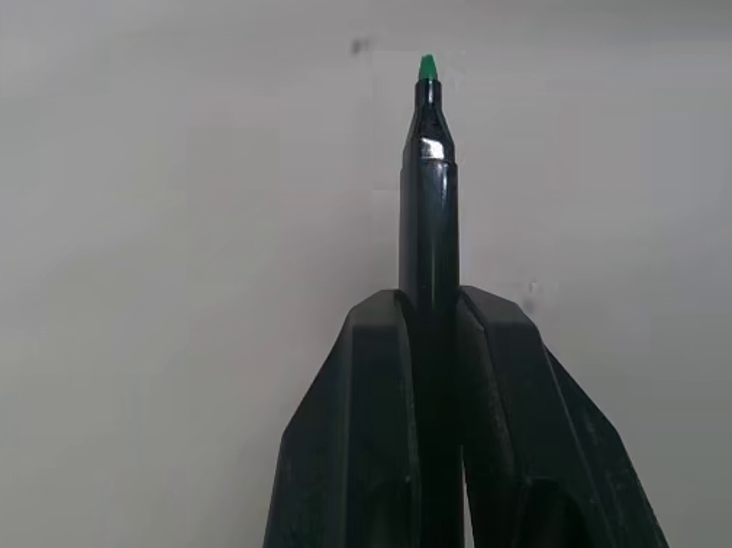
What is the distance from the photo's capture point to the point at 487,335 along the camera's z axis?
72 millimetres

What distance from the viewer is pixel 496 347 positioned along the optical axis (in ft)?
0.230

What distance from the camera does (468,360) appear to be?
76 mm

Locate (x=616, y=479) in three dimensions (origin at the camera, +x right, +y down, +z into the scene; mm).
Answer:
(26, 22, 60)

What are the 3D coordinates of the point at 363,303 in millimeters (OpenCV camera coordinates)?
(0, 4, 86)

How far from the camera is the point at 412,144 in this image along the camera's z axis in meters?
0.096

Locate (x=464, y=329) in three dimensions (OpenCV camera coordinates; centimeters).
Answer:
(1.4, 0.8, 8.1)

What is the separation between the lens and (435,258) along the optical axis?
0.089m

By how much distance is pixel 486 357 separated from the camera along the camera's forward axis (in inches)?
2.75

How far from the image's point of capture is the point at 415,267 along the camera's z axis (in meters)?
0.090

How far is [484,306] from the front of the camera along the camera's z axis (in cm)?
7.9

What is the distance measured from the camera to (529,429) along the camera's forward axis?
0.061 m
